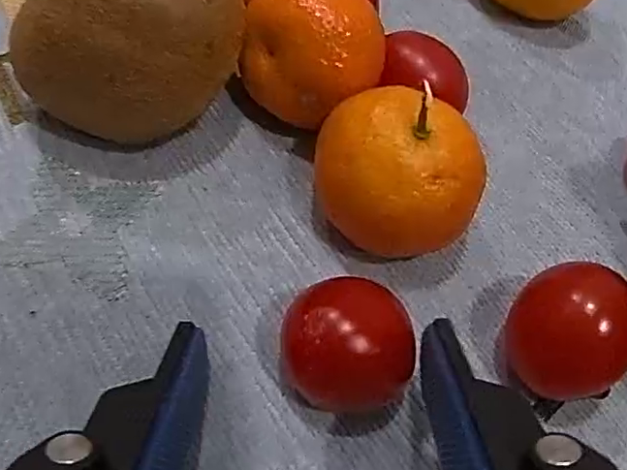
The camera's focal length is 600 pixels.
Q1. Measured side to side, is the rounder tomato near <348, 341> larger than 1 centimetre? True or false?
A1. true

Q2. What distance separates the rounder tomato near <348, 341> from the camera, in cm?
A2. about 11.1 centimetres

